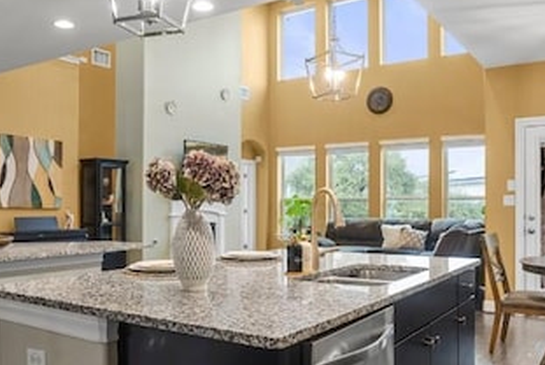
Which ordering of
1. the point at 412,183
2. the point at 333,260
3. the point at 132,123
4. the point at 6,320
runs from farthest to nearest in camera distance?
the point at 412,183 > the point at 132,123 > the point at 333,260 > the point at 6,320

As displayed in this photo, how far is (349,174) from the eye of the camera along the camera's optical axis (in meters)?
10.00

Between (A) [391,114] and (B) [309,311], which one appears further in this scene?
(A) [391,114]

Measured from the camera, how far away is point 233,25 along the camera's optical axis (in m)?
9.33

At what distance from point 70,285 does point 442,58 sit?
8265 mm

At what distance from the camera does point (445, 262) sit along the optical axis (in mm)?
2967

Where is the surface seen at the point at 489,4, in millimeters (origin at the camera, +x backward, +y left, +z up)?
(-4243, -1603, 1310)

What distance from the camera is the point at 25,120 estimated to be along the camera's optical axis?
6541mm

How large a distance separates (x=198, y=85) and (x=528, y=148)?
4774mm

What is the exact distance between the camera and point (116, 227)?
770cm

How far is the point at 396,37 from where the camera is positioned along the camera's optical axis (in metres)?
9.74

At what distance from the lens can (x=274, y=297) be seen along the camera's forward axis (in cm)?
183

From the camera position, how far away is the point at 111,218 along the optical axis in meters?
7.62

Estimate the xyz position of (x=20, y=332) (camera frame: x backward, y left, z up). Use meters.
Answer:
(-1.91, 0.90, -0.53)

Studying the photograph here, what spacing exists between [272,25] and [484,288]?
6.71 m

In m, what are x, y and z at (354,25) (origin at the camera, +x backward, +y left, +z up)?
(-10.22, -1.47, 2.81)

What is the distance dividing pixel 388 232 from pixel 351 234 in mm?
794

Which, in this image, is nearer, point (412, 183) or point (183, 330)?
point (183, 330)

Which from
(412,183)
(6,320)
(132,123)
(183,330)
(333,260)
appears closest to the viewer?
(183,330)

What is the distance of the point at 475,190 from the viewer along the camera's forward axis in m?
8.87

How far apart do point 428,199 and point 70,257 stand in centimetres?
671

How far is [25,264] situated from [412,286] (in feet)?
8.33

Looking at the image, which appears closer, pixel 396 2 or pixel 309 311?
pixel 309 311
